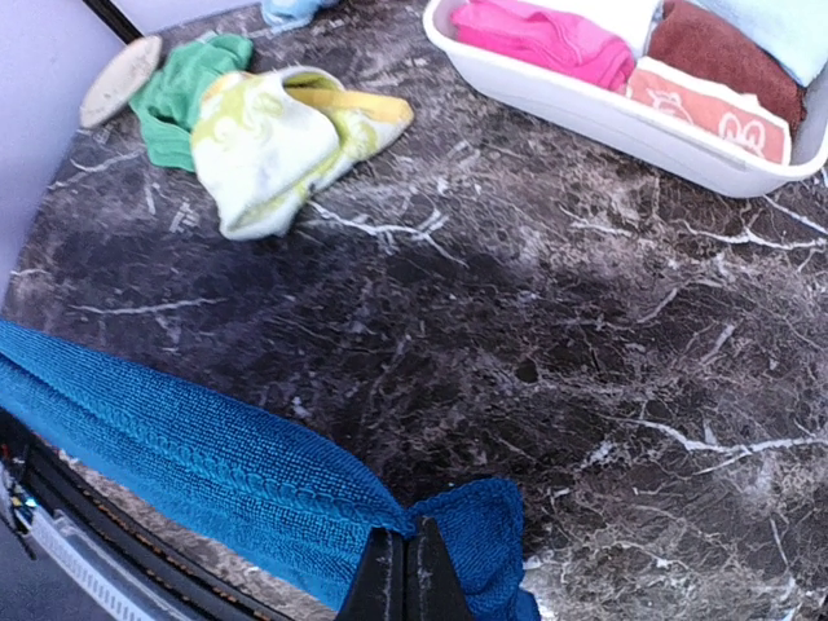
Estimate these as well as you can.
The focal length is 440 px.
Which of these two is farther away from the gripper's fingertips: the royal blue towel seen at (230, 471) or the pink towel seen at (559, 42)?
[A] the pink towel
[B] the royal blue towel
A
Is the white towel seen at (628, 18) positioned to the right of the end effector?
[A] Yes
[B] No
A
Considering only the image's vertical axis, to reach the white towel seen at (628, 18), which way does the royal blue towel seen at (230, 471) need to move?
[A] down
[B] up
B
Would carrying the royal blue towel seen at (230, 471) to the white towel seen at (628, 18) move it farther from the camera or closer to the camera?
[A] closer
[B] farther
B
